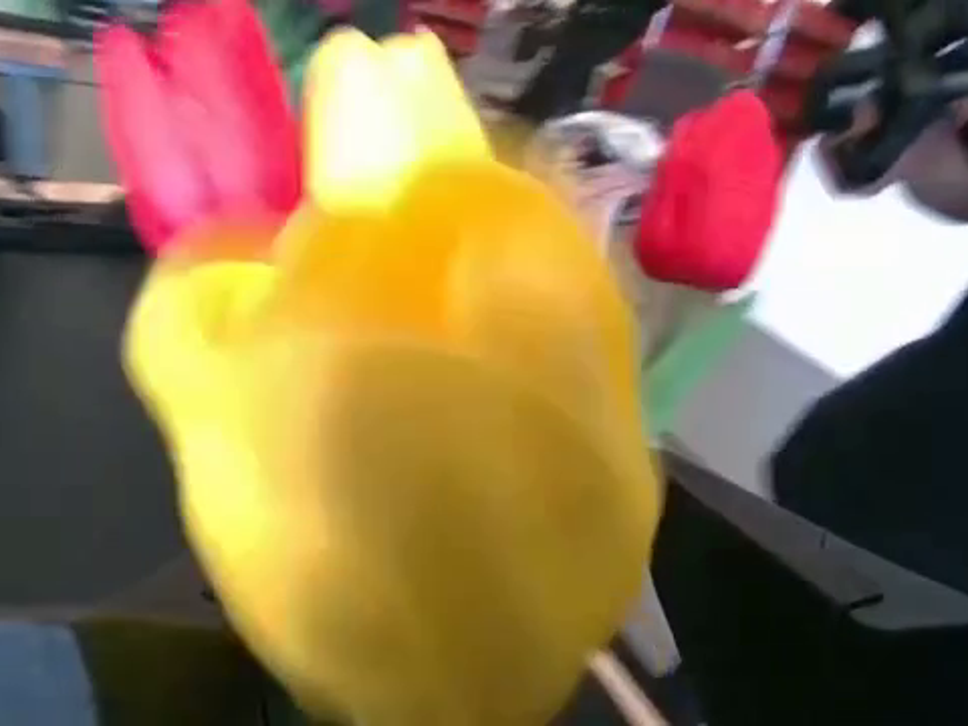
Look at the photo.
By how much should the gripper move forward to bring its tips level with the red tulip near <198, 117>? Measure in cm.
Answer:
1.2 cm
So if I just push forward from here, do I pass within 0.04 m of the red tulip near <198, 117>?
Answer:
No
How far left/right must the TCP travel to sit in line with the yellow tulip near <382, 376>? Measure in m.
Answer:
0.017 m left
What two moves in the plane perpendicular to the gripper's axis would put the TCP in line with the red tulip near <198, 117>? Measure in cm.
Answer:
5.0 cm left / 5.7 cm up
